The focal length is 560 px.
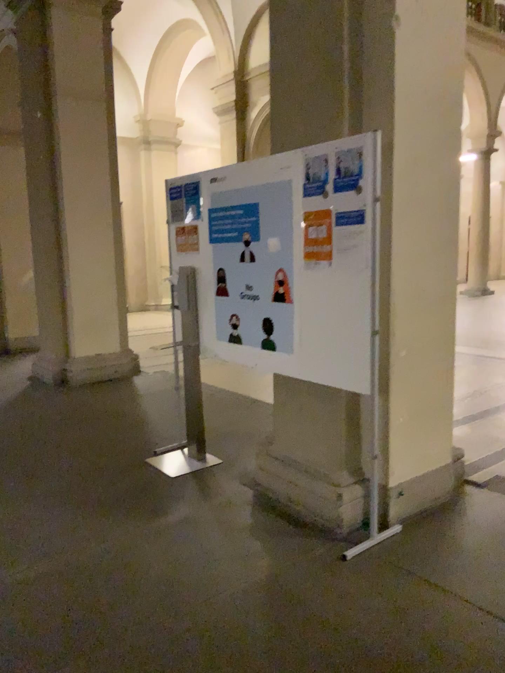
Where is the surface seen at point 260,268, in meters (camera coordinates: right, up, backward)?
(0.05, 0.35, -3.18)

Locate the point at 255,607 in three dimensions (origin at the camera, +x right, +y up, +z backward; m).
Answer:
(0.01, -1.12, -2.24)

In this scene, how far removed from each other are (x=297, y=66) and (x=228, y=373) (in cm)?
267

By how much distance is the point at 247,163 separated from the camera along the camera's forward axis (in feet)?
10.6

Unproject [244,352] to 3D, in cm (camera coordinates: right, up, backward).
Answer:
(-4, -14, -336)

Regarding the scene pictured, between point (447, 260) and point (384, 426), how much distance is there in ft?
2.99

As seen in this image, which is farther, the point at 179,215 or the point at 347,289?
the point at 179,215

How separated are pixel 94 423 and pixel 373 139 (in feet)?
10.7

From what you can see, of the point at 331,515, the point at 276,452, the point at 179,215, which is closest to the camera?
the point at 331,515

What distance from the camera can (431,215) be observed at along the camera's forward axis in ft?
9.28

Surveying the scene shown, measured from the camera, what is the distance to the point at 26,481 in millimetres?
3520

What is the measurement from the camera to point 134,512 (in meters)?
3.08

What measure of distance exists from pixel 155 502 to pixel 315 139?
2.18 m

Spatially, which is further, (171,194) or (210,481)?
(171,194)

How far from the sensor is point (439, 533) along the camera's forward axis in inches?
111

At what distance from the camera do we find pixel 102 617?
219 centimetres

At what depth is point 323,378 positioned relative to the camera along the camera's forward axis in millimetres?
2871

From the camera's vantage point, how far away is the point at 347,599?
2.28 metres

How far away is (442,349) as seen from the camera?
9.69 ft

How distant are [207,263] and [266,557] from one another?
181 centimetres

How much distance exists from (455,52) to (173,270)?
2101 mm

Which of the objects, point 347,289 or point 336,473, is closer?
point 347,289

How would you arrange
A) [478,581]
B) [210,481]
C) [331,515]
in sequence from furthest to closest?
[210,481]
[331,515]
[478,581]
